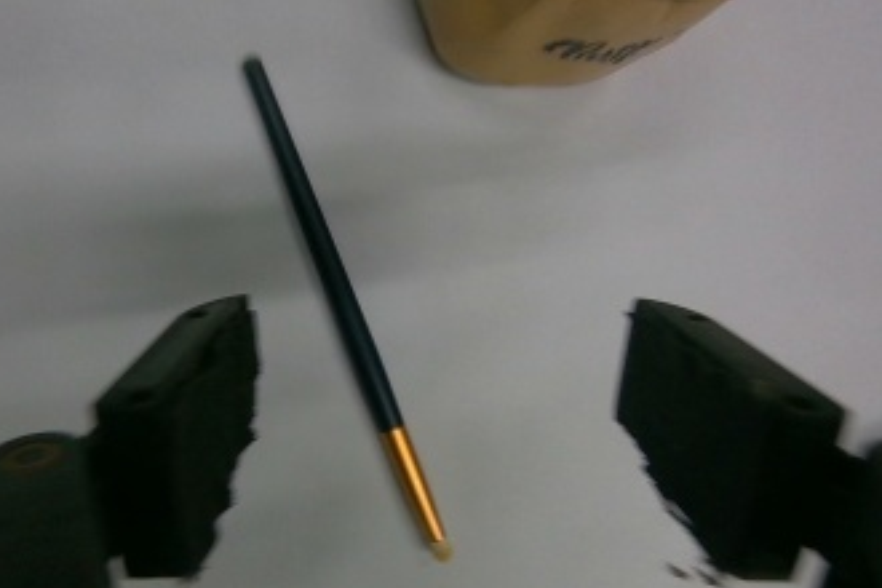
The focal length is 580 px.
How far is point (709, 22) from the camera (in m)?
0.208
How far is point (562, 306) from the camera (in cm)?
18.9
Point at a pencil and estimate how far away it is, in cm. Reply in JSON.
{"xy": [362, 354], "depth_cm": 16.4}
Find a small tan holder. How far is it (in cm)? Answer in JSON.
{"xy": [509, 41], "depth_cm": 15.0}
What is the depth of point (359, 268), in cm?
16.7
